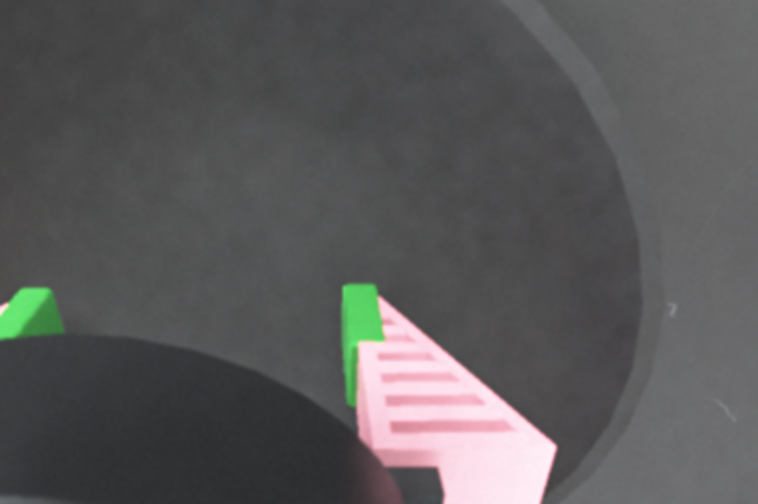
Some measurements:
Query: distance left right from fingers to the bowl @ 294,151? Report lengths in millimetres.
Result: 23 mm right
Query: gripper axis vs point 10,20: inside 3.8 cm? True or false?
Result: false
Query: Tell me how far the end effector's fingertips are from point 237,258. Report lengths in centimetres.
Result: 2.1 cm
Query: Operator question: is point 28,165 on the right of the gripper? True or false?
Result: false
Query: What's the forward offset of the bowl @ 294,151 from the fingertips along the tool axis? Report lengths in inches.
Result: 0.6 in
